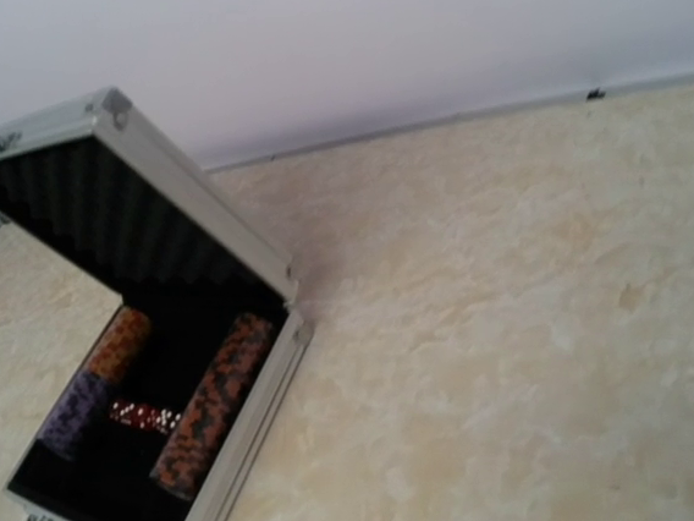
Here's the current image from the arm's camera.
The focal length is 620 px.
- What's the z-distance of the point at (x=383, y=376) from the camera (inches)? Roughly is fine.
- The camera is 17 inches from the point at (x=383, y=376).
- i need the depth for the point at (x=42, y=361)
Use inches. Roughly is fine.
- The depth is 24 inches.
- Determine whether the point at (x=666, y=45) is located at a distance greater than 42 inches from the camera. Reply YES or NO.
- NO
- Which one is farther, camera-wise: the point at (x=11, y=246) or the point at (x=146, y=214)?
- That's the point at (x=11, y=246).
